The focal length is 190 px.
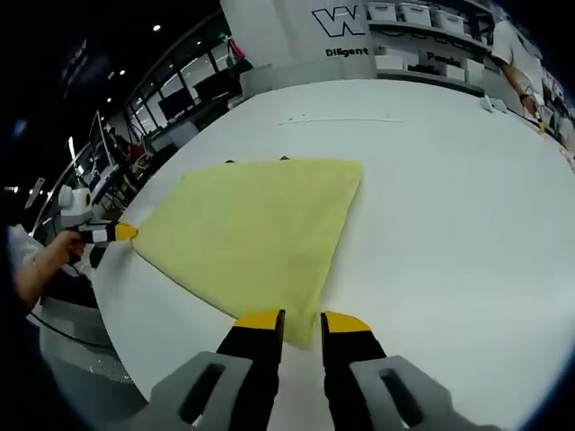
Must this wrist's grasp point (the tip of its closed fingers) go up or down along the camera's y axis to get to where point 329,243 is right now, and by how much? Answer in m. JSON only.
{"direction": "up", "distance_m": 0.039}

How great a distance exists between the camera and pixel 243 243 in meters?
0.188

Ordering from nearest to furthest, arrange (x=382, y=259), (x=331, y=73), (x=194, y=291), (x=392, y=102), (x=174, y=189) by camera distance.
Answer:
(x=382, y=259) < (x=194, y=291) < (x=174, y=189) < (x=392, y=102) < (x=331, y=73)

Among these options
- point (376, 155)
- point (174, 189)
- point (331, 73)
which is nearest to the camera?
point (376, 155)

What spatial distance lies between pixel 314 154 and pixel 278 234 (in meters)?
0.157

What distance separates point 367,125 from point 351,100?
21.2 centimetres

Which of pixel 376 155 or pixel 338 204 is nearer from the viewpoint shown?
pixel 338 204

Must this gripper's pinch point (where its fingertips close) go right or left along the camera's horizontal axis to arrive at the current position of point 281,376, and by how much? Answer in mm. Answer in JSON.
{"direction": "left", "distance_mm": 23}

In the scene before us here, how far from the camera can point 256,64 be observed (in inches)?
68.35

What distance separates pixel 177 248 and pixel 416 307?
272mm

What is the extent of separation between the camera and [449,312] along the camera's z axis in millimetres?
101

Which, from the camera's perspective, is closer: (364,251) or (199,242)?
(364,251)

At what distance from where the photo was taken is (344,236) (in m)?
0.173

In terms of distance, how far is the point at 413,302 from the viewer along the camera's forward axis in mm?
118

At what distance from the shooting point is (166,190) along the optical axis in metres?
0.371

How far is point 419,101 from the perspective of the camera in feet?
1.222

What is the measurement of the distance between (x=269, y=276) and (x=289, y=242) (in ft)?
0.117

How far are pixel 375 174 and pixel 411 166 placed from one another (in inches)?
2.17

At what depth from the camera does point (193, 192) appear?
297 millimetres

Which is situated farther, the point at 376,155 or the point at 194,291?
the point at 376,155

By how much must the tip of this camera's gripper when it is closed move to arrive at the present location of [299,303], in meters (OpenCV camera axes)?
(-0.010, 0.004, 0.006)

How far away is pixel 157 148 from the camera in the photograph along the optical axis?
202.6cm

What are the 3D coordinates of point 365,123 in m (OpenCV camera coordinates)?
(0.132, -0.200, 0.318)

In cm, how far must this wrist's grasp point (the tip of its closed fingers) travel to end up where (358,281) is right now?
4.2

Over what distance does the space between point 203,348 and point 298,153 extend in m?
0.295

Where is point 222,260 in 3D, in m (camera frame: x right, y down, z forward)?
(-0.077, 0.037, 0.181)

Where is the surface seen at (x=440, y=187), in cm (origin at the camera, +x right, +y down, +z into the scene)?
(17.2, -4.6, 17.8)
